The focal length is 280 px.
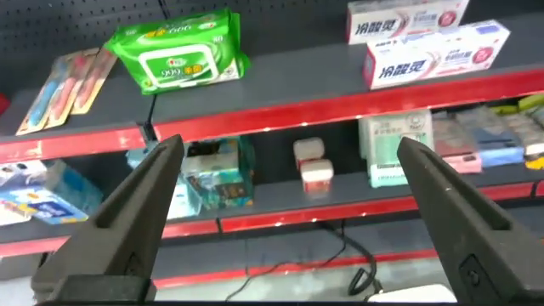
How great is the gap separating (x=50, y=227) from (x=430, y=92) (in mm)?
1018

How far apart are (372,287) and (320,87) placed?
36.92 inches

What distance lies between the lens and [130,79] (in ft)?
1.731

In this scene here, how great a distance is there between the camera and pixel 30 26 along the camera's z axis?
61.3 cm

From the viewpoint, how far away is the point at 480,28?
39.4 centimetres

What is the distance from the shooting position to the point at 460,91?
1.377 feet

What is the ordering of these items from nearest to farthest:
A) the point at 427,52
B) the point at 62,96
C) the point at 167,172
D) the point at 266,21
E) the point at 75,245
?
the point at 75,245
the point at 167,172
the point at 427,52
the point at 62,96
the point at 266,21

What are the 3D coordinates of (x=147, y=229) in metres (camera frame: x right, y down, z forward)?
(-0.041, 0.024, 0.089)

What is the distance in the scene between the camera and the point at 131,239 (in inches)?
3.06

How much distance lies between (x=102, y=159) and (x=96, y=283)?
3.249 feet

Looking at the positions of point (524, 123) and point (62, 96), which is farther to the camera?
point (524, 123)

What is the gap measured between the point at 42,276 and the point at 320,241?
42.44 inches

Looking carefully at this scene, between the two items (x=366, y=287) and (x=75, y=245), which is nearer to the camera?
(x=75, y=245)

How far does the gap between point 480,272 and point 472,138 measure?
0.883 m

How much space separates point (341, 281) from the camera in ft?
3.624

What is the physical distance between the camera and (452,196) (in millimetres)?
90

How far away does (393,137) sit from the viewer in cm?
76.1

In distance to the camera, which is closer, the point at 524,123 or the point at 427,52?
the point at 427,52

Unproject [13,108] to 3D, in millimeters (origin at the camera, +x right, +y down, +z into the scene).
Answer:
(-487, -92, 512)

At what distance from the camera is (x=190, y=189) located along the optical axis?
73.9cm

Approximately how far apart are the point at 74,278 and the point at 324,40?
21.75 inches

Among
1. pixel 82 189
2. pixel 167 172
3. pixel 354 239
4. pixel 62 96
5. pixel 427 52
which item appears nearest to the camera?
pixel 167 172

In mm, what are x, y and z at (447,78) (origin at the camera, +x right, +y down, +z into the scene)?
(258, -117, 410)
